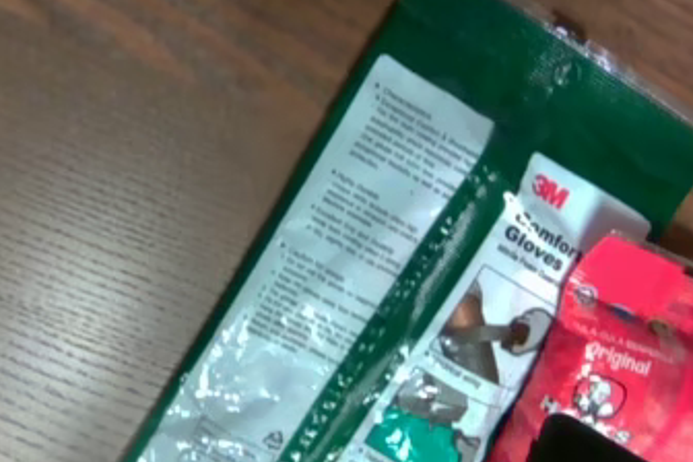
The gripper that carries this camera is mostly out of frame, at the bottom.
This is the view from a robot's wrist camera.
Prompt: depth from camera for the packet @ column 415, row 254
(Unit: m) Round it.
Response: Estimated at 0.26 m.

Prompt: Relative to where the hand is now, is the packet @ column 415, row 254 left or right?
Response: Right!

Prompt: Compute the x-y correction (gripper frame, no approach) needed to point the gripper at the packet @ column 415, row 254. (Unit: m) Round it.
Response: Shift 0.06 m right and 0.05 m down.

